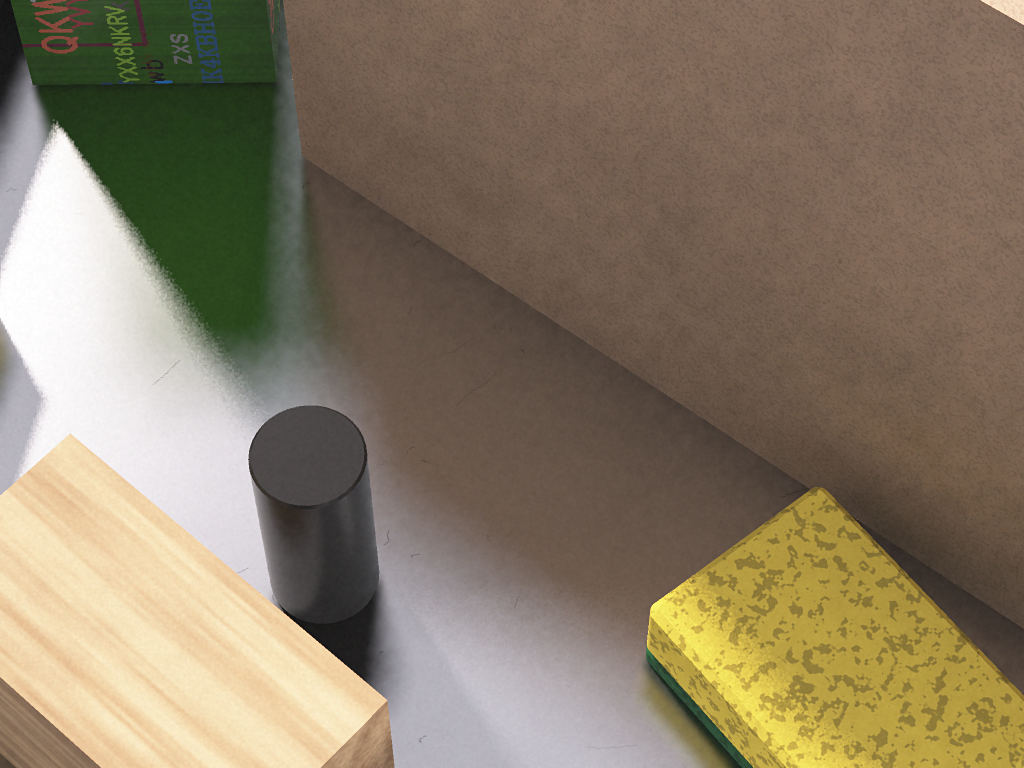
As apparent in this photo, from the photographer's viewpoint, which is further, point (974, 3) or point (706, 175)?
point (706, 175)

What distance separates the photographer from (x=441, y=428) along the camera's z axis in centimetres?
71.8

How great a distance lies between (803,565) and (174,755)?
0.563 ft

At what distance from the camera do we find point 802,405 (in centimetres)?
67.7

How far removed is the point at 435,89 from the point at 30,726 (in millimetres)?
195

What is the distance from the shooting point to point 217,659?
0.600m

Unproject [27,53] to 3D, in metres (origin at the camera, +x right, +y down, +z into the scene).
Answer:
(-0.141, -0.096, 0.762)

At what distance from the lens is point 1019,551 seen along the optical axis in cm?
65.9

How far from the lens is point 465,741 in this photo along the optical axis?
671 mm

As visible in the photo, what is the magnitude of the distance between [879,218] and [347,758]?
0.563ft

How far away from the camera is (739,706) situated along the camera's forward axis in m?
0.645

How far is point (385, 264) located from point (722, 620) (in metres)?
0.156

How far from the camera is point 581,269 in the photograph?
27.64 inches

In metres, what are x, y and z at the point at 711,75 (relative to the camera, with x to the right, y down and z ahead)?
(0.045, -0.070, 0.594)

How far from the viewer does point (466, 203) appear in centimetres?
71.8

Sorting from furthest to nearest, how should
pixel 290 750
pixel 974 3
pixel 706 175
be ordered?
1. pixel 706 175
2. pixel 290 750
3. pixel 974 3

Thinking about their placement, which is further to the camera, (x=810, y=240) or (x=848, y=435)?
(x=848, y=435)
